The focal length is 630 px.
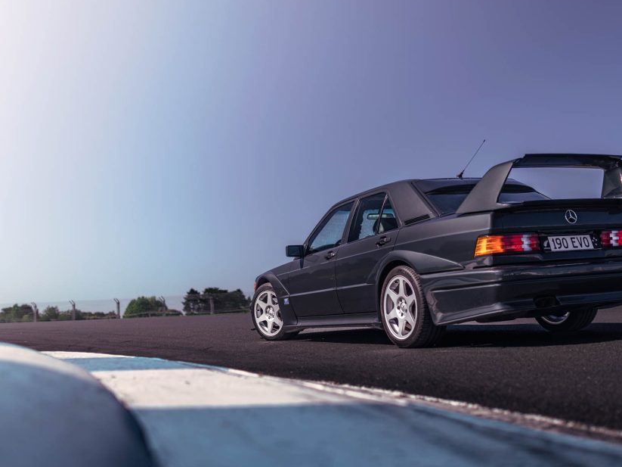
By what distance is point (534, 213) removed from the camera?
4867 millimetres

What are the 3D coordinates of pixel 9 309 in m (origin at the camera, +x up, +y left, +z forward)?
(-4.88, 19.46, 41.34)

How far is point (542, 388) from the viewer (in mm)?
2918

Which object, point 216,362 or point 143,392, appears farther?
point 216,362

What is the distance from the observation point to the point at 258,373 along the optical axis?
3.48m

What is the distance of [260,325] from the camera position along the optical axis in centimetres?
807

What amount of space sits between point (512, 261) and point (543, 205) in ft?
1.80

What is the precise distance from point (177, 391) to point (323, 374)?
4.66 feet

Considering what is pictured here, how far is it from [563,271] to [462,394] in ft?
8.01

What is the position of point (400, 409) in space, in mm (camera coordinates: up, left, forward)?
(-613, -312, 2178)

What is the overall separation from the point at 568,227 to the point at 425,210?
3.90 ft

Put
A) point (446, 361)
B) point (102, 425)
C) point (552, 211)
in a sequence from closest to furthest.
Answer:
point (102, 425), point (446, 361), point (552, 211)

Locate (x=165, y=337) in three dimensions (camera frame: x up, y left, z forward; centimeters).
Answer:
(-139, 192, 841)

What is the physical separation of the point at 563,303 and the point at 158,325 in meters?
11.3

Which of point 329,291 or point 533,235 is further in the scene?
point 329,291

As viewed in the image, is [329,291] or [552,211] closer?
[552,211]

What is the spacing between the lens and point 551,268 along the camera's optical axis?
479 cm

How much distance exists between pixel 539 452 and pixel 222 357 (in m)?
3.59

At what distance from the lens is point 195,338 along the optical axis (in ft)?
26.4

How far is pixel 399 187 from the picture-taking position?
589cm

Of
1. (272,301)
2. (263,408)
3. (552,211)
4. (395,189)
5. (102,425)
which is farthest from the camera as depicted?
(272,301)

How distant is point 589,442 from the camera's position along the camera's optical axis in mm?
1762

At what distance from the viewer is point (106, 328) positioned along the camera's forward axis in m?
14.5
